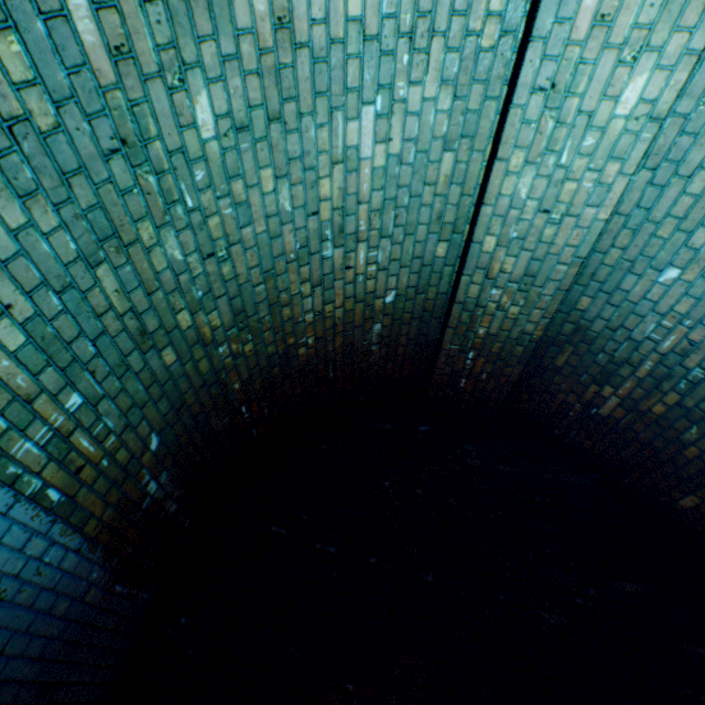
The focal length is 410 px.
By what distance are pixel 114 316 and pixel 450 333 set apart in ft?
9.05

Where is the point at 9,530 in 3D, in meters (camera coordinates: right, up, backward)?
(-1.50, -0.78, -1.80)

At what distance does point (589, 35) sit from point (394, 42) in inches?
37.9

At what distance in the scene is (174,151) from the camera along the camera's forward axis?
1.89 metres

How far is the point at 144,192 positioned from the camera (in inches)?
74.0

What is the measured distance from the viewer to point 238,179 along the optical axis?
2210mm

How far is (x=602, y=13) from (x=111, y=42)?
219cm

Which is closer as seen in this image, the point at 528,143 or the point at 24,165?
the point at 24,165

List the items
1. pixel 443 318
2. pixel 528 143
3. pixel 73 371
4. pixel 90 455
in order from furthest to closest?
pixel 443 318 > pixel 528 143 > pixel 90 455 > pixel 73 371

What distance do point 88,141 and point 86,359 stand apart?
0.97 meters

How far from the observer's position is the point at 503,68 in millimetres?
2249

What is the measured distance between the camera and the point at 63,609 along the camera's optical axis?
224cm

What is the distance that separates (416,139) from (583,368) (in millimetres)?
2557

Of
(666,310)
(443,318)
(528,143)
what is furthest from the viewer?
(443,318)

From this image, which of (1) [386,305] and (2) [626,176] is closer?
(2) [626,176]

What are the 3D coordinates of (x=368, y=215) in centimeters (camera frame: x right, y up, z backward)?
(11, 97, -285)

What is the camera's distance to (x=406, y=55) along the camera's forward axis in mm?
2150

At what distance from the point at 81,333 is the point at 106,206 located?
1.96 feet

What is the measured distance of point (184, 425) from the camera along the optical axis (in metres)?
2.93

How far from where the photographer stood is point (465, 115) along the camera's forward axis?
8.02 feet

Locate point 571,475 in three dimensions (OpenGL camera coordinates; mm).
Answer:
(2260, -1265, -4269)

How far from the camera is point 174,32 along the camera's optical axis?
5.31 ft

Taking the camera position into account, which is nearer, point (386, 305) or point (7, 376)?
point (7, 376)
